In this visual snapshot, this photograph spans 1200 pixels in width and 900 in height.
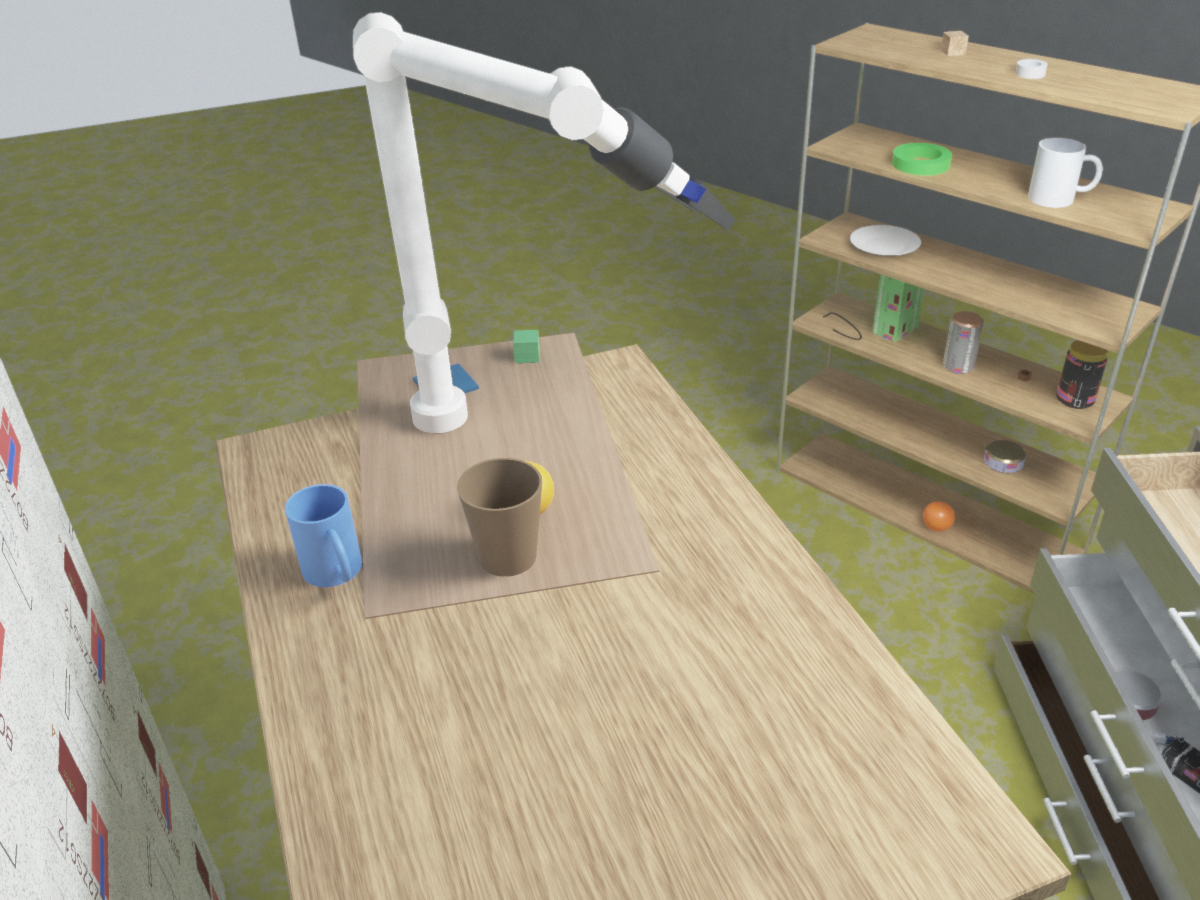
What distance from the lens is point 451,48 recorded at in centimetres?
109.1

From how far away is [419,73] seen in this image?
3.606 ft

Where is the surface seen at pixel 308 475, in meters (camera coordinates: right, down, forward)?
(-0.357, 0.031, 1.318)

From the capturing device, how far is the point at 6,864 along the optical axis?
2.765 feet

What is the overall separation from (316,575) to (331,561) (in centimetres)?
2.6

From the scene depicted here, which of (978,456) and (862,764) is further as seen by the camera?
(978,456)

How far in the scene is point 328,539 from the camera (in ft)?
3.675

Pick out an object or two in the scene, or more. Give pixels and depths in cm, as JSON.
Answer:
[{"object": "block", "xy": [526, 346], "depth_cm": 149.1}, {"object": "mug", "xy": [324, 539], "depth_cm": 111.8}]

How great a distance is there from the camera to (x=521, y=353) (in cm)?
149.7

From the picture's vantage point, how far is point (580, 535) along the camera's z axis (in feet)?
3.963

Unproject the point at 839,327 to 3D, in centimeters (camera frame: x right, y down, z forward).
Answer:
(55.5, -28.4, 249.2)

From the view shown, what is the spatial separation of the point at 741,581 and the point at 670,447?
0.825 feet

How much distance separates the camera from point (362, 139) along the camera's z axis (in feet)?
15.783

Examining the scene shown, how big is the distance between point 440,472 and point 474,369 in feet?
0.771

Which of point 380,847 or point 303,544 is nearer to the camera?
point 380,847

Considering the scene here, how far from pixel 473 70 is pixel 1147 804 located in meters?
1.456

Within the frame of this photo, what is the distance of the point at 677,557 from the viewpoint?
117.7cm

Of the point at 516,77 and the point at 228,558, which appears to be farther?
the point at 228,558
